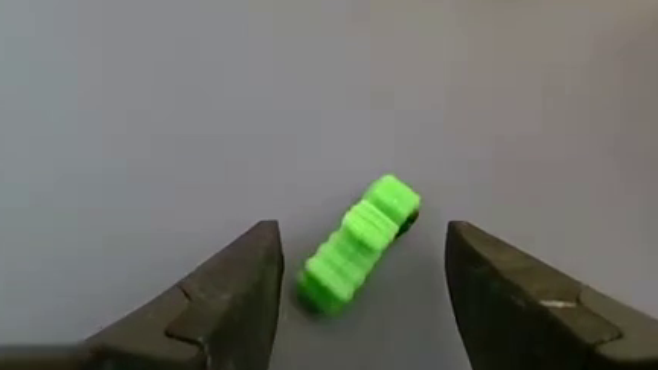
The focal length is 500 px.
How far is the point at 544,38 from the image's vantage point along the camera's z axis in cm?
15.0

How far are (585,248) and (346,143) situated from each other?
0.064 m

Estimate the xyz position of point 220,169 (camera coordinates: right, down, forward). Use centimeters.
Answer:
(-2.5, -0.4, 11.4)

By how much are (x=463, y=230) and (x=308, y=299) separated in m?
0.035

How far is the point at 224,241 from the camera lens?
0.108 meters

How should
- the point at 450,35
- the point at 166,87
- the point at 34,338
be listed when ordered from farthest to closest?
the point at 450,35 > the point at 166,87 > the point at 34,338

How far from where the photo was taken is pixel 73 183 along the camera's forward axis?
0.350ft

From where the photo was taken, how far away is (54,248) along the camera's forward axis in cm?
10.1

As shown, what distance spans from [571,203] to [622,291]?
2.4cm

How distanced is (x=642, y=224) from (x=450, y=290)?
60mm

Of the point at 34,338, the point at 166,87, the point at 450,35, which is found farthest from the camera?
the point at 450,35

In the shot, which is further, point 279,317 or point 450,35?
point 450,35

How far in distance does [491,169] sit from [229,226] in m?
0.067

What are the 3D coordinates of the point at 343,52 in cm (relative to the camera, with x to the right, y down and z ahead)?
(0.4, -3.6, 13.3)

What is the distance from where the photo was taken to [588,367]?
63mm

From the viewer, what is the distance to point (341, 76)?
13.1cm

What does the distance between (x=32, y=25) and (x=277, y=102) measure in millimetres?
63

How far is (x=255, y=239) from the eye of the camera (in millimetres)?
93

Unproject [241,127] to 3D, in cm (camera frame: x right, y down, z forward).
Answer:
(-2.1, -1.4, 11.9)

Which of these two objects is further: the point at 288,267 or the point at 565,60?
the point at 565,60

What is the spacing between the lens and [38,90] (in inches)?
4.45

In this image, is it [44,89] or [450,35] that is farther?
[450,35]

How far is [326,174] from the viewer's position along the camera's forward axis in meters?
0.119
